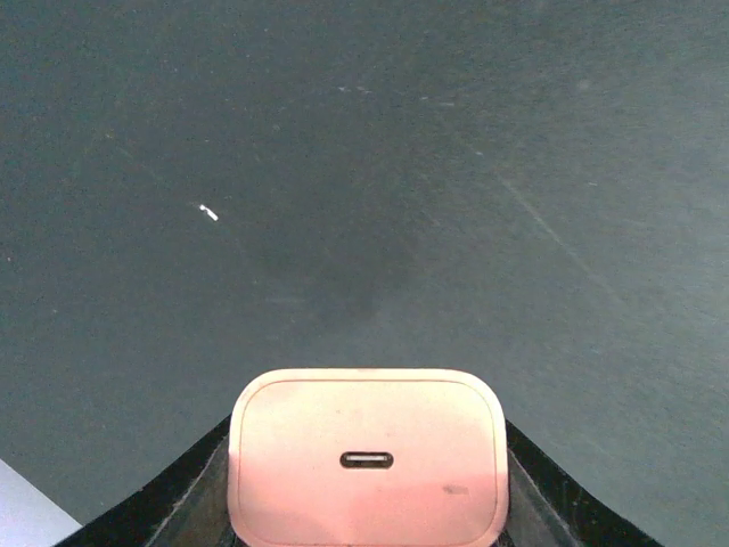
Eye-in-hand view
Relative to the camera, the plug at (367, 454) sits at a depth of 73 mm.
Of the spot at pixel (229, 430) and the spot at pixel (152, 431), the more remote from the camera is the spot at pixel (152, 431).
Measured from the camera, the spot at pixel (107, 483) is 213 mm away.
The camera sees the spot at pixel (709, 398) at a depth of 125 mm.
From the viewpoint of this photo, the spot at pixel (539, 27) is 102 mm away.
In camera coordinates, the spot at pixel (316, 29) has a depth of 114 mm.
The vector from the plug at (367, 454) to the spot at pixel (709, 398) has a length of 110 mm.
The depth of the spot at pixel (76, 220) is 157 mm.
